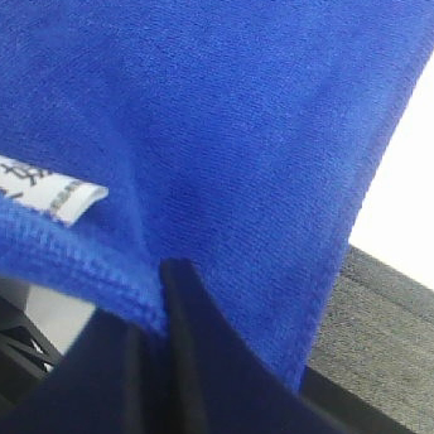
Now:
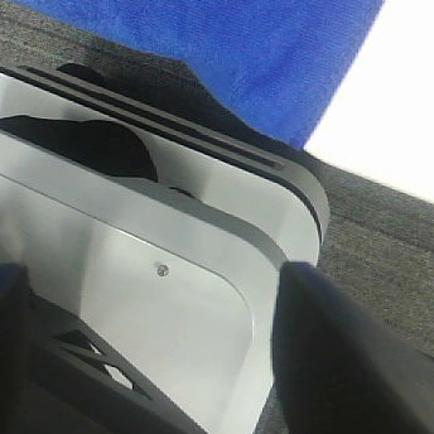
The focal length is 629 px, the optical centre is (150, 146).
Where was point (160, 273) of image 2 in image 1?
hidden
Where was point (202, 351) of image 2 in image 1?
hidden
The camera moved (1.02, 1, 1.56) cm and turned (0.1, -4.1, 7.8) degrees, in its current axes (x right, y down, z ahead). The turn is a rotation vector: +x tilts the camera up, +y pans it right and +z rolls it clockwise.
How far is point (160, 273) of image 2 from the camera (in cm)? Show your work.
In image 1: hidden, so can't triangulate
Estimated depth ≈ 47.0 cm
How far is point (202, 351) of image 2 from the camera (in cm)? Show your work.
In image 1: hidden, so can't triangulate
Estimated depth ≈ 46.7 cm
